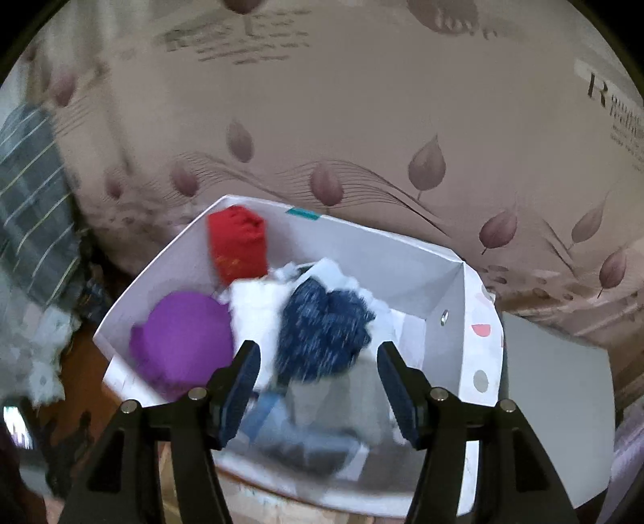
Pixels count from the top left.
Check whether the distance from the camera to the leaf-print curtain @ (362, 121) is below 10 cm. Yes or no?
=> no
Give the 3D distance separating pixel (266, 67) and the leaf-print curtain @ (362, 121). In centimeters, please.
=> 15.0 cm
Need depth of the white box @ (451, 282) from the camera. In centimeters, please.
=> 24.3 cm
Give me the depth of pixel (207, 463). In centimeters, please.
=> 4.5 cm
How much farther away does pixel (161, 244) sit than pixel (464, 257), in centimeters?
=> 18.9 cm
